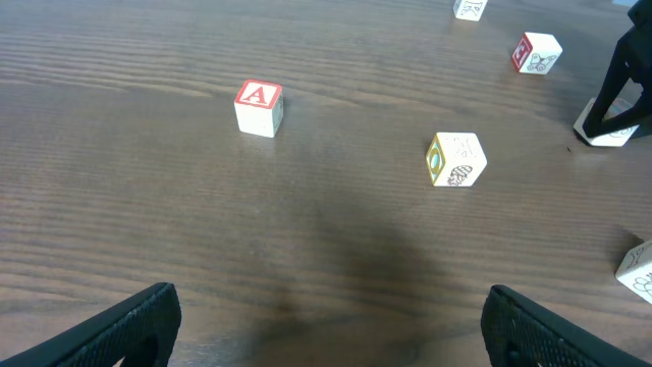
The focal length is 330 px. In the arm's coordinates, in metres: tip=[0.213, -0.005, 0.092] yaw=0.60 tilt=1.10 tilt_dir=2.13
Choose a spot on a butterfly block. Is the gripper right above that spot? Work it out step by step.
Butterfly block: pixel (455, 161)
Spot straight below the gripper: (312, 360)
Offset right in the picture ≈ 0.095 m
Offset up in the picture ≈ 0.121 m
Picture right, in the arm's axes = (cos(yaw), sin(yaw)) = (cos(0.60), sin(0.60)) = (0.825, 0.565)
Picture up, in the arm's axes = (-sin(yaw), cos(yaw)) = (-0.565, 0.825)
Move = offset right × picture right + offset up × picture up = 0.095 × (0.825, 0.565) + 0.121 × (-0.565, 0.825) = (0.010, 0.153) m
Target = tip + move = (0.213, -0.005) + (0.010, 0.153) = (0.223, 0.148) m
Length of the move = √(0.010² + 0.153²) = 0.153 m
Lined up (within 0.02 m)? 0.153 ≥ 0.02, so no
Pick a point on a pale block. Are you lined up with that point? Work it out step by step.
Pale block: pixel (259, 100)
Spot straight below the gripper: (312, 360)
Offset right in the picture ≈ -0.048 m
Offset up in the picture ≈ 0.171 m
Picture right, in the arm's axes = (cos(yaw), sin(yaw)) = (cos(0.60), sin(0.60)) = (0.825, 0.565)
Picture up, in the arm's axes = (-sin(yaw), cos(yaw)) = (-0.565, 0.825)
Move = offset right × picture right + offset up × picture up = -0.048 × (0.825, 0.565) + 0.171 × (-0.565, 0.825) = (-0.136, 0.114) m
Target = tip + move = (0.213, -0.005) + (-0.136, 0.114) = (0.077, 0.109) m
Length of the move = √((-0.136)² + 0.114²) = 0.177 m
Lined up (within 0.02 m)? 0.177 ≥ 0.02, so no
